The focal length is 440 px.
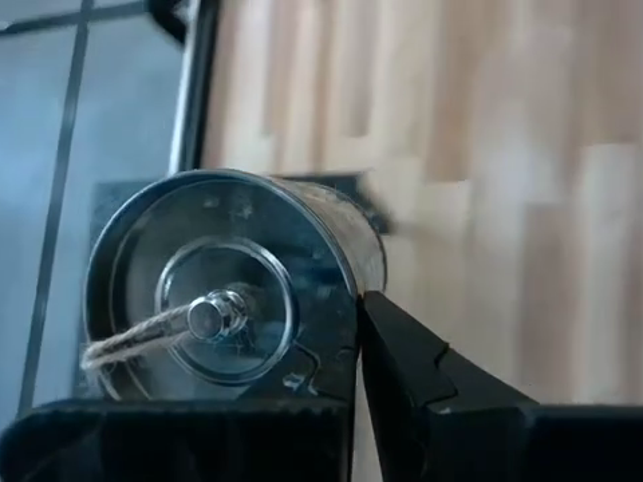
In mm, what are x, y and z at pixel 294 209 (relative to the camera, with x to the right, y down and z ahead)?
(-8, -9, 128)

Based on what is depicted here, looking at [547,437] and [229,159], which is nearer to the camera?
[547,437]

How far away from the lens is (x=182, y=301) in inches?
5.38

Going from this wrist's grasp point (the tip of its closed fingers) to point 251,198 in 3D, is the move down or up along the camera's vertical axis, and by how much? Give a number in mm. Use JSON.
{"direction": "up", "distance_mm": 33}

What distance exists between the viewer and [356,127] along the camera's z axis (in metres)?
0.410

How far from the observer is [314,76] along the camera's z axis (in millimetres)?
433

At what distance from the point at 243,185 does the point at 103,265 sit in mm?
55

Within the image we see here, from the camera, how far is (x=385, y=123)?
400 millimetres

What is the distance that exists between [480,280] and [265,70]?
0.299 metres

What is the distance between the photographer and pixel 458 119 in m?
0.378

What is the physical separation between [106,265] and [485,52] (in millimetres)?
360

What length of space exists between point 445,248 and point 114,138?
62.74 inches

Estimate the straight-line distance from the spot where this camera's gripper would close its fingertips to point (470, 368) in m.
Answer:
0.045

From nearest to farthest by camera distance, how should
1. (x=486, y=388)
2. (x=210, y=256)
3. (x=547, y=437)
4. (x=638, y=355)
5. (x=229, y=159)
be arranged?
1. (x=547, y=437)
2. (x=486, y=388)
3. (x=210, y=256)
4. (x=638, y=355)
5. (x=229, y=159)

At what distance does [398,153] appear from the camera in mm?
392

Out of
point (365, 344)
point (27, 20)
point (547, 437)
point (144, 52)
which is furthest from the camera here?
point (27, 20)

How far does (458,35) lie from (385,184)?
0.147m

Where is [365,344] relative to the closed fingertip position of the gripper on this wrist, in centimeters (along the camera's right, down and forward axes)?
(0.0, 0.1, -2.0)

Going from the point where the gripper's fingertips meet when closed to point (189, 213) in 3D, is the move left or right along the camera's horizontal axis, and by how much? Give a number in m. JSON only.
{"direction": "left", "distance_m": 0.051}

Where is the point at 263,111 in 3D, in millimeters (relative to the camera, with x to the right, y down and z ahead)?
(-60, -133, 449)

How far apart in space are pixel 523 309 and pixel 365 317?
0.962ft

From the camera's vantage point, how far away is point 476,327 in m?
0.350

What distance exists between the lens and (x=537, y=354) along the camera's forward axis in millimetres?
331

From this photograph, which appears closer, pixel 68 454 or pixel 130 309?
pixel 68 454

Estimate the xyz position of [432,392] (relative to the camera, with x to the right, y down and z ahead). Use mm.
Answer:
(15, 21, 60)

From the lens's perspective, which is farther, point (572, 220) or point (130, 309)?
point (572, 220)

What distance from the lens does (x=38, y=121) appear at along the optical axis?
5.894 feet
